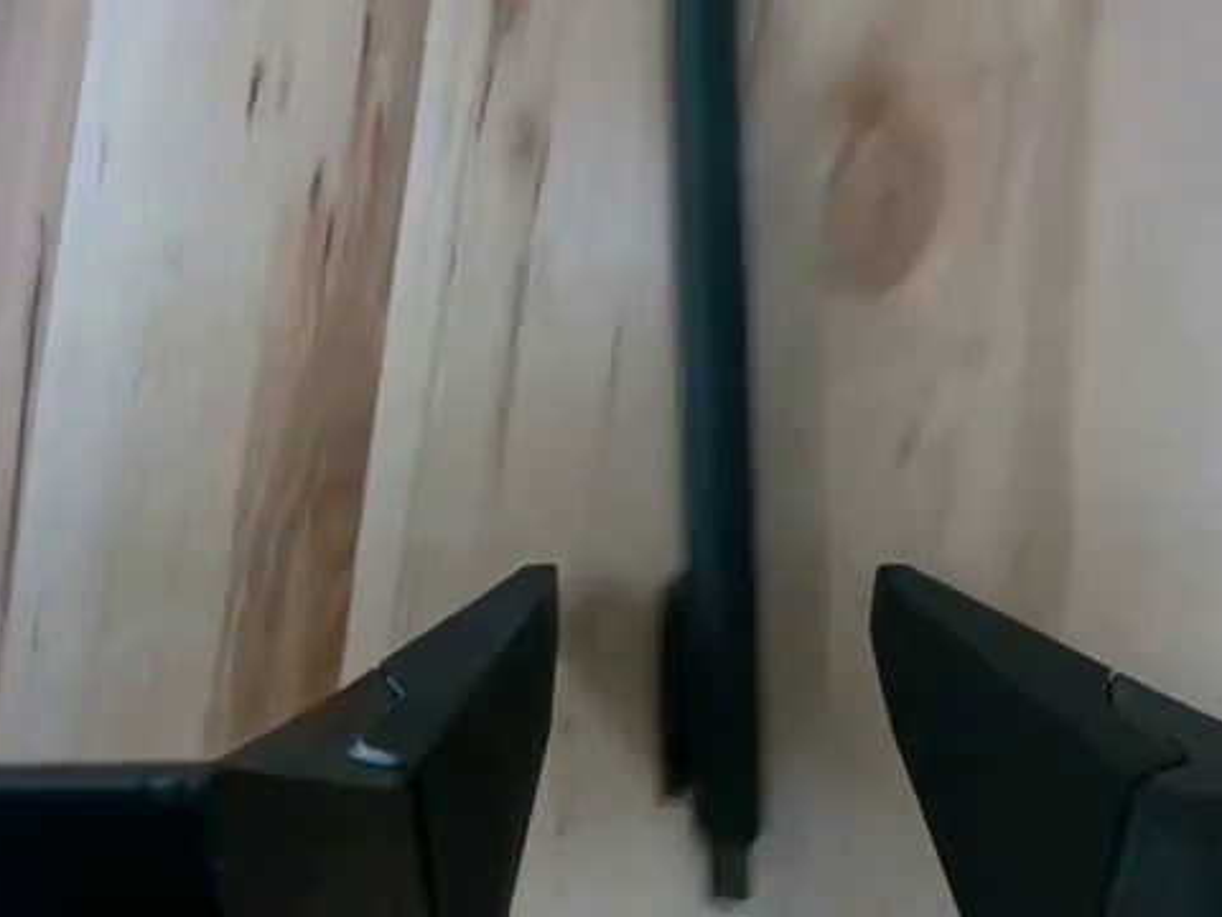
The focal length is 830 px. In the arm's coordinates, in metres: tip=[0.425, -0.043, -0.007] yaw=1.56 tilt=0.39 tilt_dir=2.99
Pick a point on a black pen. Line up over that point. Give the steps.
Black pen: pixel (714, 459)
Where the gripper would land: (731, 608)
Gap right in the picture: about -0.002 m
Gap up in the picture: about 0.020 m
Picture right, in the arm's axes = (cos(yaw), sin(yaw)) = (cos(1.56), sin(1.56)) = (0.011, 1.000)
Picture up, in the arm's axes = (-sin(yaw), cos(yaw)) = (-1.000, 0.011)
Move = gap right * picture right + gap up * picture up = -0.002 * (0.011, 1.000) + 0.020 * (-1.000, 0.011) = (-0.020, -0.002) m
New position = tip + move = (0.425, -0.043) + (-0.020, -0.002) = (0.405, -0.045) m
Distance to move = sqrt((-0.020)^2 + (-0.002)^2) = 0.02010 m
Already lined up (within 0.02 m)? 0.02010 >= 0.02, so no
